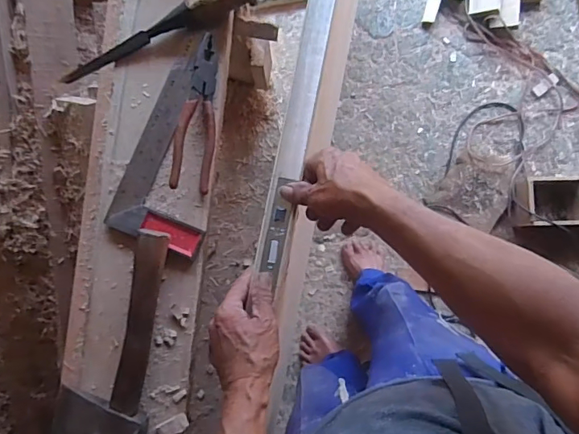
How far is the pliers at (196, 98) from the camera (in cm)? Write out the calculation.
Edges: (213, 34), (199, 193)
Physical span across the view ≈ 19.9 cm
Span in pixels = √((213 − 199)² + (193 − 34)²) = 160 px
Focal length ≈ 470 px
Depth = focal length × physical span / span in pixels = 470 × 19.9 / 160 = 58.5 cm
